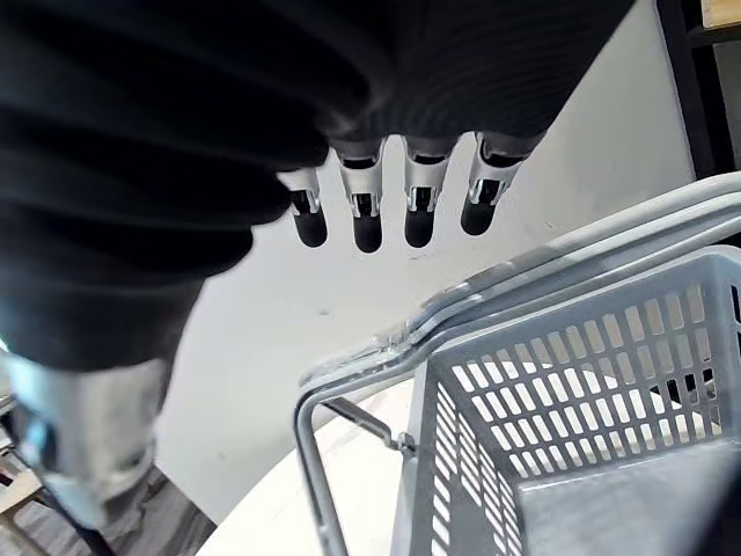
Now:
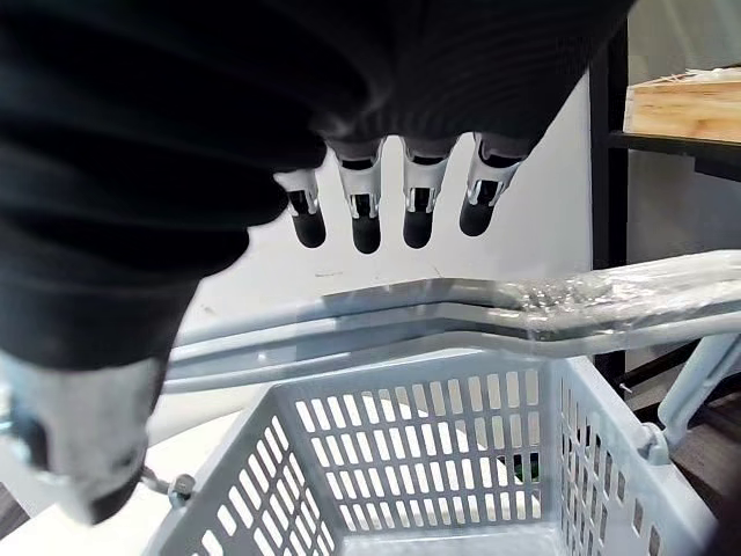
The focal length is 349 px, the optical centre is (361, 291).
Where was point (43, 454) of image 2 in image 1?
on the gripper
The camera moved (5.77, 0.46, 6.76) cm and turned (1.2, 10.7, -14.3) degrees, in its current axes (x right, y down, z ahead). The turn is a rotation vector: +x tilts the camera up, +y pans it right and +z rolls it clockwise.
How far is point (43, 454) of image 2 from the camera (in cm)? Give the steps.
Same point in image 1: it moves with the camera, so can't triangulate
Depth by eye ≈ 8.0 cm
